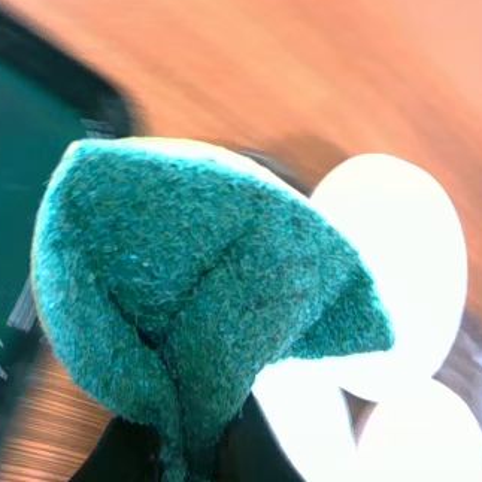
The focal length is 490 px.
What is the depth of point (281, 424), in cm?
32.6
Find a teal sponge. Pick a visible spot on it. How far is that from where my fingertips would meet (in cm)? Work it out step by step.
Where the fingertips would meet: pixel (189, 386), depth ≈ 9.5 cm
Teal sponge: pixel (203, 281), depth ≈ 8.6 cm
Ahead = object depth − fingertip depth = 8.6 − 9.5 = -0.9 cm
Right of the fingertips ≈ 0.3 cm
Down from the fingertips ≈ -2.2 cm
Total distance = √(ahead² + right² + down²) = √((-0.9)² + 0.3² + (-2.2)²) = 2.4 cm
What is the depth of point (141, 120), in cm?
30.6
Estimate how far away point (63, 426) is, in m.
0.252
